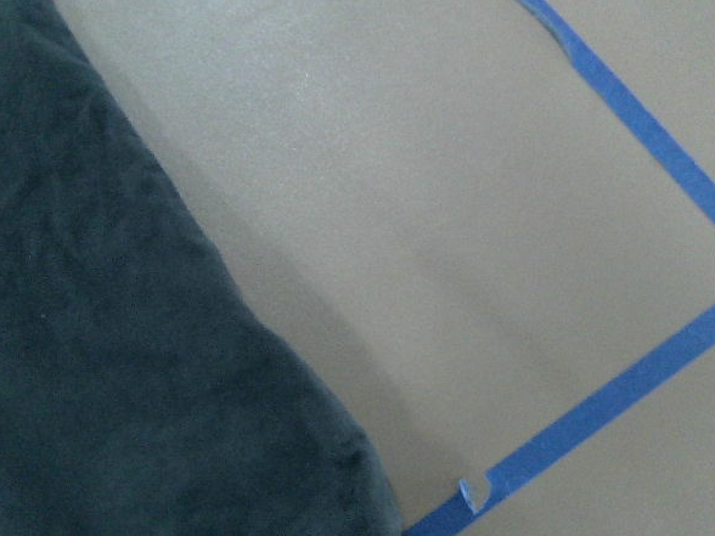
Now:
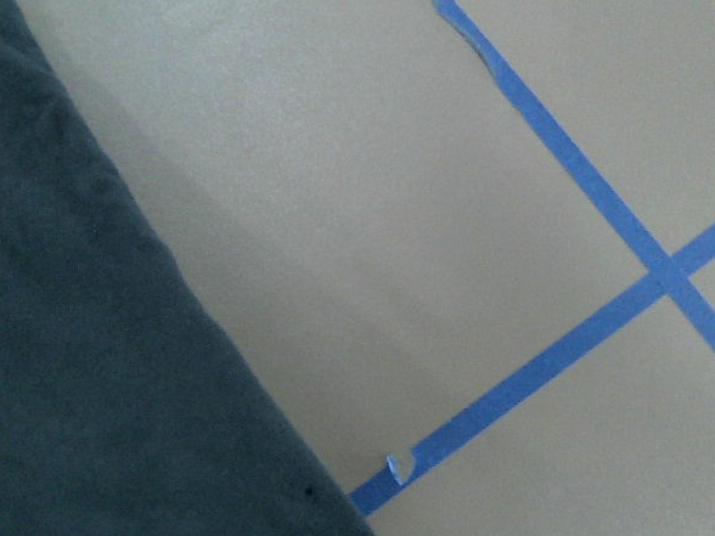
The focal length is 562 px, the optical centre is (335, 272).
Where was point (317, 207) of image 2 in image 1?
[376, 203]
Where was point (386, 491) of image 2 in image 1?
[458, 520]
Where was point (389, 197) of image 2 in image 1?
[455, 191]
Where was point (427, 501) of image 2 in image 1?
[506, 532]
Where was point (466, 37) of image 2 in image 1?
[536, 15]
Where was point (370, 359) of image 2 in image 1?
[437, 370]
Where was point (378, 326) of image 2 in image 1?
[446, 334]
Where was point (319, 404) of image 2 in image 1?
[381, 421]
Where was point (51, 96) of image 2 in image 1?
[89, 90]
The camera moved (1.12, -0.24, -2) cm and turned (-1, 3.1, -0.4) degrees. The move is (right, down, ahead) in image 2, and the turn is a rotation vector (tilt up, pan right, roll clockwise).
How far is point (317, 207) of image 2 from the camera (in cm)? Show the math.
Same point in image 1: (376, 203)
Lens distortion: small
With the camera's turn undone = (376, 203) rotated by (1, -3.1, 0.4) degrees = (346, 193)
Shift in x = 346 - 317 = 29 px
Pixels from centre = 346 - 335 = 11 px
Depth = (focal length × move right - pixels from centre × move ahead) / shift = (562 × 1.12 - 11 × (-2)) / 29 = (629.44 - (-22)) / 29 = 651.44 / 29 = 22.5 cm
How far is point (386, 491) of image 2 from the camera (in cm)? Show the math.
Same point in image 1: (458, 520)
Lens distortion: small
With the camera's turn undone = (458, 520) rotated by (1, -3.1, 0.4) degrees = (424, 507)
Shift in x = 424 - 386 = 38 px
Pixels from centre = 424 - 335 = 89 px
Depth = (focal length × move right - pixels from centre × move ahead) / shift = (562 × 1.12 - 89 × (-2)) / 38 = (629.44 - (-178)) / 38 = 807.44 / 38 = 21.2 cm
